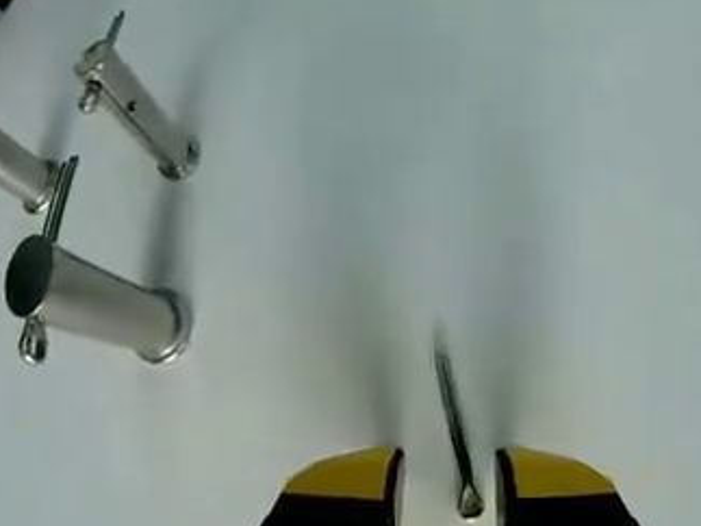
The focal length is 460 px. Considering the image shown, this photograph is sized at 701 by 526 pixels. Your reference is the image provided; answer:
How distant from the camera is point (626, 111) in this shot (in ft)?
0.469

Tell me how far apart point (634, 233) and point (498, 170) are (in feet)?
0.167

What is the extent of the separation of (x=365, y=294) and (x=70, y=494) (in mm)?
140

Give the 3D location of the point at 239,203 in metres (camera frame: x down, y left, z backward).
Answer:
(-0.020, 0.039, -0.158)

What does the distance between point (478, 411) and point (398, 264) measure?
5.1 cm

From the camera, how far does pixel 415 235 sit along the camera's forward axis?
0.143m

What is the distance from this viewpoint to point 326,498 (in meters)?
0.088

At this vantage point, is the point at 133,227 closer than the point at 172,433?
No

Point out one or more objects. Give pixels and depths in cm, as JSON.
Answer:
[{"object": "loose cotter pin", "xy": [452, 422], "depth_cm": 12.5}]

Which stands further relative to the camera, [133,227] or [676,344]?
[133,227]

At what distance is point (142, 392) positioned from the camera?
144 millimetres

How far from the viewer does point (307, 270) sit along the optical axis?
14.6 cm

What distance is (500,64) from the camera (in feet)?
0.516

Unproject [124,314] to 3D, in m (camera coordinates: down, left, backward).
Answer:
(0.014, 0.062, -0.116)

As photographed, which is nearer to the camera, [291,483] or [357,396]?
[291,483]

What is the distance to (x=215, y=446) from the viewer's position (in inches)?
5.29

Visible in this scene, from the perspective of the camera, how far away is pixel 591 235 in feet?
0.435

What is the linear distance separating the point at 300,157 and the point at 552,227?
0.088 metres
